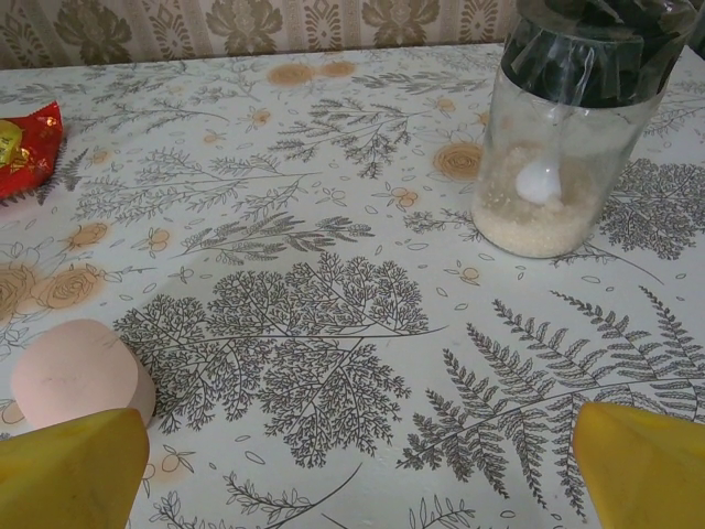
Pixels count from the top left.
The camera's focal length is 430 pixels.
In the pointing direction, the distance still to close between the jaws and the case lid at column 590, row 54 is 9.4 cm.
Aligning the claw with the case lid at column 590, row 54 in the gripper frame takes 8.1 cm right and 7.5 cm up.
